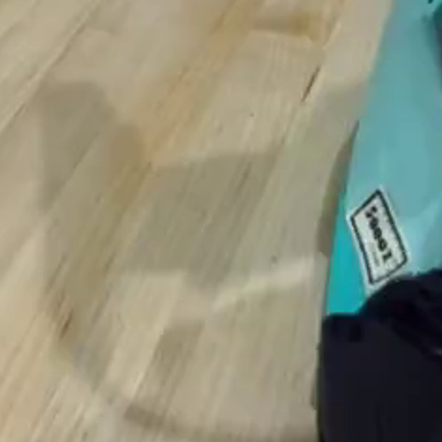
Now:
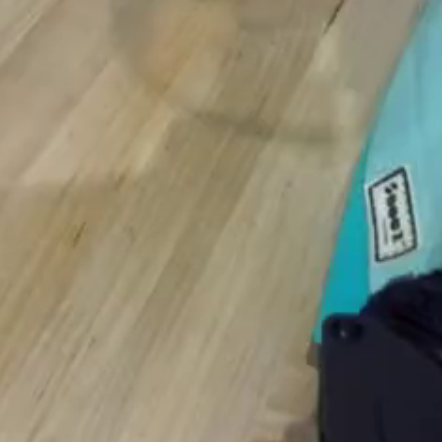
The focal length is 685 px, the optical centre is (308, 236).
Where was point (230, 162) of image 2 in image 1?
[215, 240]
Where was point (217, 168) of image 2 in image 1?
[202, 247]
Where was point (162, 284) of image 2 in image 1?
[153, 371]
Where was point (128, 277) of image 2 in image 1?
[118, 366]
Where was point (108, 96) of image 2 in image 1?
[90, 181]
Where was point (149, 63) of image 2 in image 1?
[130, 144]
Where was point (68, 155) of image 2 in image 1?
[53, 243]
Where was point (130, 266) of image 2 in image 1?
[120, 354]
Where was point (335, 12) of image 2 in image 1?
[311, 80]
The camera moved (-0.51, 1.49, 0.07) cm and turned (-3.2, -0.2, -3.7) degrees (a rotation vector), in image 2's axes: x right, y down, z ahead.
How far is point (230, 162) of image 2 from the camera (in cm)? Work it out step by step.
Same point in image 1: (215, 240)
Lens distortion: small
Corrected for the turn = (215, 240) rotated by (3.2, 0.2, 3.7) degrees = (218, 196)
Shift in y = 196 - 162 = 34 px
Pixels from centre = 196 - 236 = -40 px
Depth = (focal length × move down - pixels from centre × move ahead) / shift = (685 × 1.49 - (-40) × 0.07) / 34 = (1020.65 - (-2.8)) / 34 = 1023.45 / 34 = 30.1 cm
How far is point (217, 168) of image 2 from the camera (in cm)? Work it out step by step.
Same point in image 1: (202, 247)
Lens distortion: small
Corrected for the turn = (202, 247) rotated by (3.2, 0.2, 3.7) degrees = (205, 202)
Shift in y = 202 - 168 = 34 px
Pixels from centre = 202 - 236 = -34 px
Depth = (focal length × move down - pixels from centre × move ahead) / shift = (685 × 1.49 - (-34) × 0.07) / 34 = (1020.65 - (-2.38)) / 34 = 1023.03 / 34 = 30.1 cm
